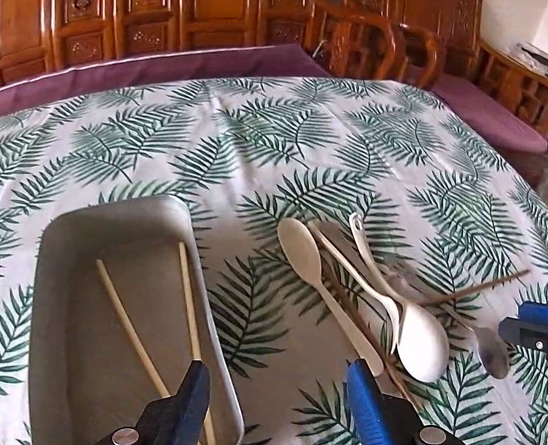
Weighing the white ladle near 421,338 against the cream spoon near 306,257 for camera distance, the nearer is the white ladle.
Weighing the grey rectangular tray near 65,304 against the spot at 485,69 for camera distance, the nearer is the grey rectangular tray near 65,304.
Weighing the metal spoon near 491,354 against the spot at 487,97 for camera distance, the nearer is the metal spoon near 491,354.
Weighing the spot at 328,401 against the spot at 390,429 for camera distance, the nearer is the spot at 390,429.
